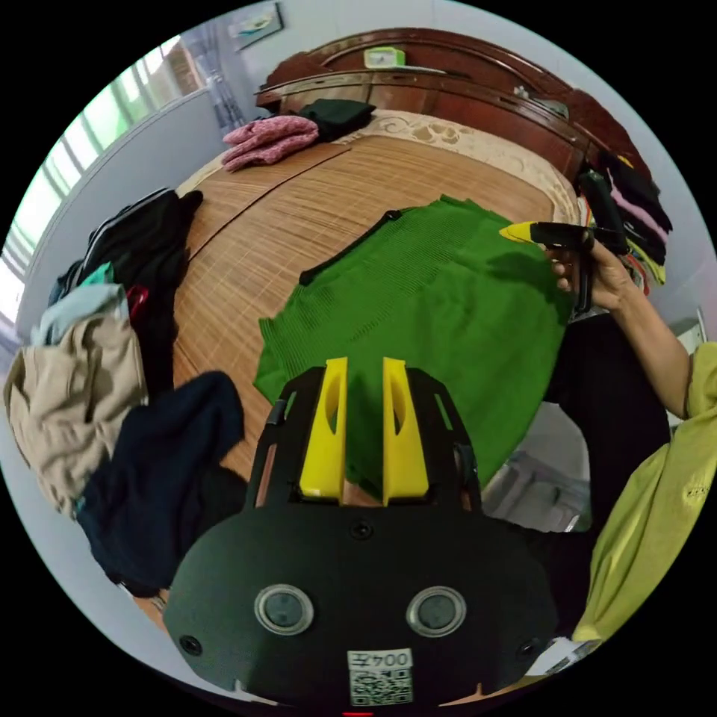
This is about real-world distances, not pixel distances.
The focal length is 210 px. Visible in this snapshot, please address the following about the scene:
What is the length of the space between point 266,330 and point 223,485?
0.312 m

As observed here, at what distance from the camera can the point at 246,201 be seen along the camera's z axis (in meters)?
0.579

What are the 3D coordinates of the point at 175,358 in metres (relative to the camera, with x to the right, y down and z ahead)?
(-0.486, -0.019, 0.429)

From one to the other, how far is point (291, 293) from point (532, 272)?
55.8 centimetres

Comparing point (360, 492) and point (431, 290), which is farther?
point (431, 290)

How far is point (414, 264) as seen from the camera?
0.413 metres

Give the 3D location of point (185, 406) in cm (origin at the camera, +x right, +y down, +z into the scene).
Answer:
(-36.6, 8.4, 34.7)

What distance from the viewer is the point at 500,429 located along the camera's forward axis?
0.300 metres

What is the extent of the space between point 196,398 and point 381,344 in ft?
1.269

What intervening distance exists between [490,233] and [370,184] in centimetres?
42.2

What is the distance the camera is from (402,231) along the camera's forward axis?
453 mm

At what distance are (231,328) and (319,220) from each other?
38.0 centimetres

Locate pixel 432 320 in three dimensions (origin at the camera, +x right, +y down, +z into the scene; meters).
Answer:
(0.129, -0.081, 0.360)

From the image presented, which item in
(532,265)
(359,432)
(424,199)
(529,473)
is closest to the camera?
(359,432)

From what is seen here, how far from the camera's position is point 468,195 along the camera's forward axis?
1.675ft

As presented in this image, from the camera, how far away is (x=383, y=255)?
0.435 meters

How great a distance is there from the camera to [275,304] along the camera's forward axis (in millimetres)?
442

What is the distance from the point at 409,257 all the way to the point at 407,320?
17.2cm

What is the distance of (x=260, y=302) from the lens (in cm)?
44.7

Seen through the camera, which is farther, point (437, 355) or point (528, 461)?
point (528, 461)

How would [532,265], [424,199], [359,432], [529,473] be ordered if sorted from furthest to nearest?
1. [529,473]
2. [424,199]
3. [532,265]
4. [359,432]

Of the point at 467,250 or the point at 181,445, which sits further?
the point at 467,250

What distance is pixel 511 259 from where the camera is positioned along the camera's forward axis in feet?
1.260
